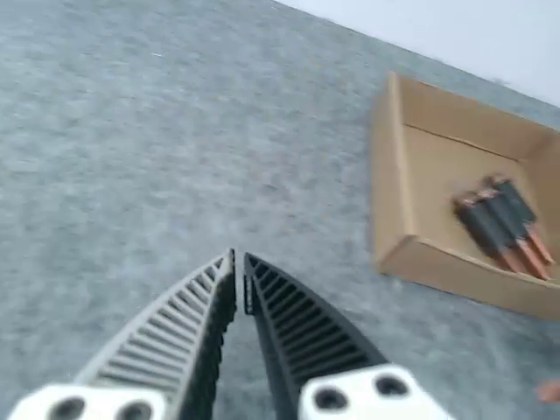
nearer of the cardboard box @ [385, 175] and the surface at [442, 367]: The surface at [442, 367].
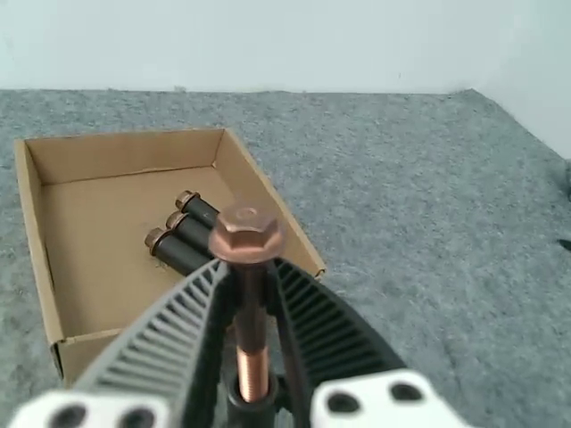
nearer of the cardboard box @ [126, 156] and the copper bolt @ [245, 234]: The copper bolt.
